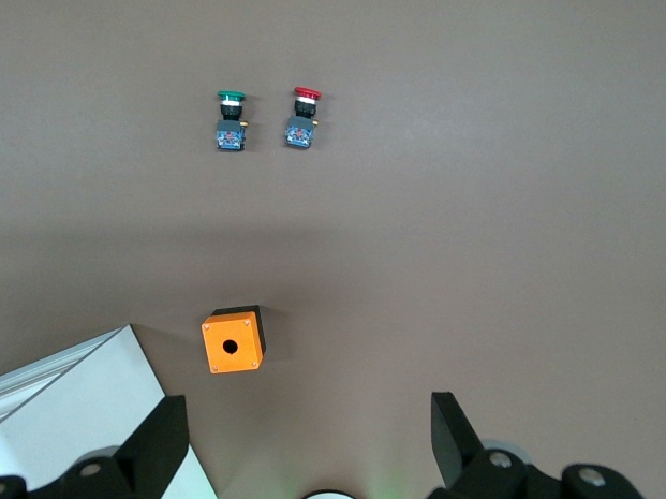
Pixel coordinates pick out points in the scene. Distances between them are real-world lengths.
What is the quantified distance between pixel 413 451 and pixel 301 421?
0.638ft

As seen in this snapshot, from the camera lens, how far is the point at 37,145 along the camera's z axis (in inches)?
24.14

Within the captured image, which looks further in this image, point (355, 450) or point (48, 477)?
point (355, 450)

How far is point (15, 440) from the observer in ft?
1.337

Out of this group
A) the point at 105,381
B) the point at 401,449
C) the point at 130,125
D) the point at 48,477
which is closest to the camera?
the point at 48,477

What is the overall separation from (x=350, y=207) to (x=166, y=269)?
0.299 meters

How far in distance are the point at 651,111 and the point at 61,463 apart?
865 mm

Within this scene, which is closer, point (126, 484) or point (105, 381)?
point (126, 484)

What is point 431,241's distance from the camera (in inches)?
24.50

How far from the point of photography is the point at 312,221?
2.044 feet

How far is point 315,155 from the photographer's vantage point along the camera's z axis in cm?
60.4

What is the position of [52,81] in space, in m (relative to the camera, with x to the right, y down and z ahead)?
(-0.404, -0.242, 0.595)

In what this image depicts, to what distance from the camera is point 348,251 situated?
0.630m

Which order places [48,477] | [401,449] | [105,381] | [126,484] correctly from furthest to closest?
1. [401,449]
2. [105,381]
3. [48,477]
4. [126,484]

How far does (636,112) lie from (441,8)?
313mm

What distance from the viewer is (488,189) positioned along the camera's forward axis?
0.605 metres

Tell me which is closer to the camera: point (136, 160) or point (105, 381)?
point (105, 381)

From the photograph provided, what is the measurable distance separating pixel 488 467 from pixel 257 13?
61.8 cm

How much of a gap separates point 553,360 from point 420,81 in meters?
0.477

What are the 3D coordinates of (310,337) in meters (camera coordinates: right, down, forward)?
(-0.036, 0.139, 0.659)

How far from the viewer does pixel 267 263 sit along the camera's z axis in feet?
2.092

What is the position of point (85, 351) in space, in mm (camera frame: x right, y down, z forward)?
(-354, 146, 592)

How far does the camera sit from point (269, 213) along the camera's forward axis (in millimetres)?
622
